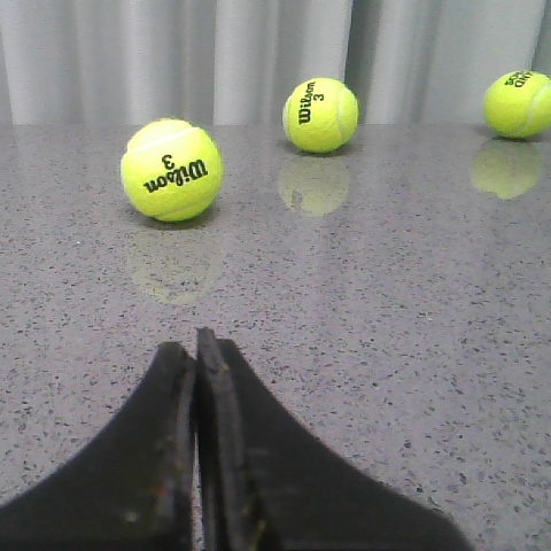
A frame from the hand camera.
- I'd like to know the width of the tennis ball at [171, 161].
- 6 cm.
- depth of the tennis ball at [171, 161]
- 35 cm.
